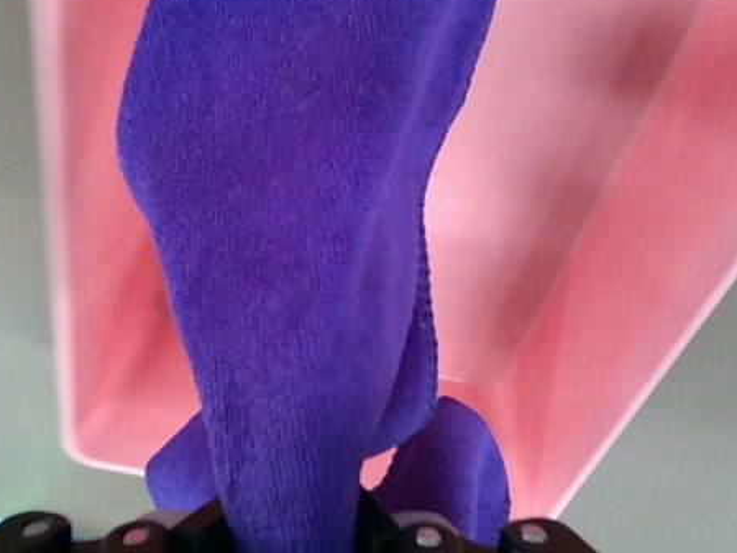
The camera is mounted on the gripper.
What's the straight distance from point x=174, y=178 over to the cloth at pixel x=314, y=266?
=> 1.2 inches.
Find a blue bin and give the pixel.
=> I can't spot any blue bin.
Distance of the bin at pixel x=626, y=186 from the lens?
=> 11.6 inches.
